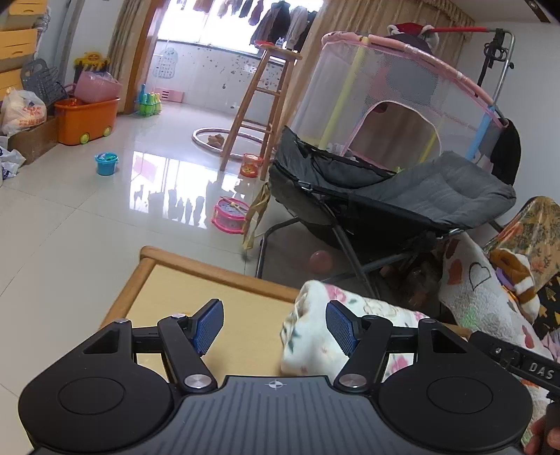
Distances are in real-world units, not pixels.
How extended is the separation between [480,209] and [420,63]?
2.412 feet

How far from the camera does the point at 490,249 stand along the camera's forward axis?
3.254 ft

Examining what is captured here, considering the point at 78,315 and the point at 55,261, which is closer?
the point at 78,315

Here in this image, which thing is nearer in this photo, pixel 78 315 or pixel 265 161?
pixel 78 315

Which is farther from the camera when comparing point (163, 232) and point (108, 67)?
point (108, 67)

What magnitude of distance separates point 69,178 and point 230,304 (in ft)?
4.576

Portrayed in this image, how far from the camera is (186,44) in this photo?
2802 mm

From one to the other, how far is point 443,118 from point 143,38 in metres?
2.613

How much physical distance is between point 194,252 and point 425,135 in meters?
1.132

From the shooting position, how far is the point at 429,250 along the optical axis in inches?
25.04

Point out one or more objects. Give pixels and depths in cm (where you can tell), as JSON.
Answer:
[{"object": "wooden stool", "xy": [259, 105], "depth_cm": 310.5}, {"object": "grey reclining chair", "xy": [403, 196], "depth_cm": 94.3}, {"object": "light wooden table", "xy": [168, 298], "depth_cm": 24.0}, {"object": "mesh play tent", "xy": [403, 105]}]

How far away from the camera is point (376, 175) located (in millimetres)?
1006

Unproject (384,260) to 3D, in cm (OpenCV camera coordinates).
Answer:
(30.2, 4.8, 70.1)

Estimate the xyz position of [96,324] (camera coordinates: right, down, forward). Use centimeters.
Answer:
(-51.9, 23.4, 60.2)

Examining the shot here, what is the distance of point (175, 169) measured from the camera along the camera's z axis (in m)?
1.500

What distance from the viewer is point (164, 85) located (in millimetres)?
3115

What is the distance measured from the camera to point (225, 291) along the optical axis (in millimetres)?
273

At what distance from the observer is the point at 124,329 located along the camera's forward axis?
81mm
